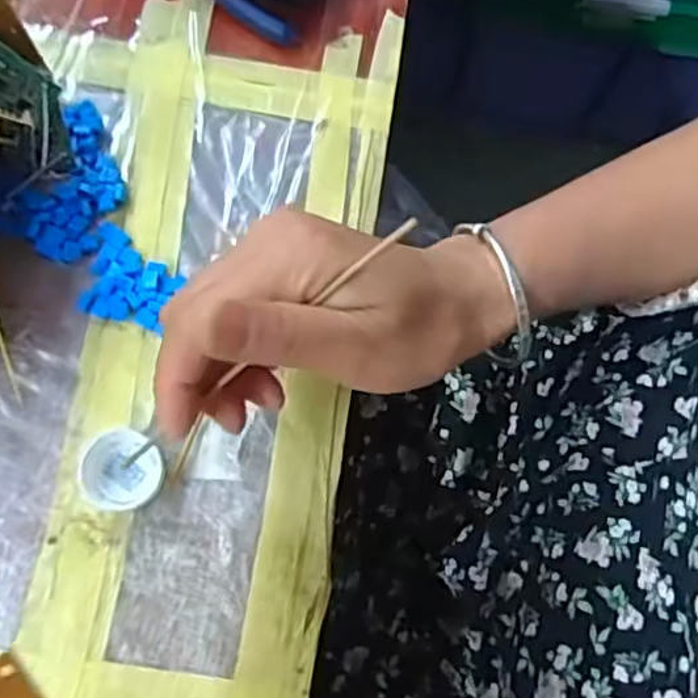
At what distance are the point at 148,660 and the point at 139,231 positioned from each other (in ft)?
0.58

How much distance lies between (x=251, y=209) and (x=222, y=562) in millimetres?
155

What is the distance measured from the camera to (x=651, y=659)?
0.30 m

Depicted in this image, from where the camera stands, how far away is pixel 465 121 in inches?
48.59

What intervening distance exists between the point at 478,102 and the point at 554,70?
14.0 cm

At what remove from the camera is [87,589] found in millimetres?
288

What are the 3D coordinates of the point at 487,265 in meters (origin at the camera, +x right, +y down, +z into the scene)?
(0.052, -0.032, 0.280)

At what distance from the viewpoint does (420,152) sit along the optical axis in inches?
50.17

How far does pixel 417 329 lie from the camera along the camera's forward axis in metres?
0.24

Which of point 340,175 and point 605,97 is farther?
point 605,97

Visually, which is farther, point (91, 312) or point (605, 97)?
point (605, 97)

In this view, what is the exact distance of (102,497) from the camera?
0.952 feet

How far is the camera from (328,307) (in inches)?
9.23

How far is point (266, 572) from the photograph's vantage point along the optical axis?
29.5 centimetres

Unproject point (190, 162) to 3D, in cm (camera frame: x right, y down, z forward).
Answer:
(-7.5, -8.9, 34.9)

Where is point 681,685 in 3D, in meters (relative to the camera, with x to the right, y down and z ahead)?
(0.123, 0.124, 0.282)

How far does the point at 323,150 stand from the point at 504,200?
0.96 m

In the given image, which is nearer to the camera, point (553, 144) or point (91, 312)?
point (91, 312)

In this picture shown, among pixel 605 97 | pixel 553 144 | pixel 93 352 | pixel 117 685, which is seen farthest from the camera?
pixel 553 144

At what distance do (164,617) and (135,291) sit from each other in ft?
0.43

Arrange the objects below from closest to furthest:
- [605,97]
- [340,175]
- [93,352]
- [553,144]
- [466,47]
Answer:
[93,352] → [340,175] → [466,47] → [605,97] → [553,144]

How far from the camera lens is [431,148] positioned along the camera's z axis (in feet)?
4.18

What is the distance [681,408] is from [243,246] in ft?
0.68
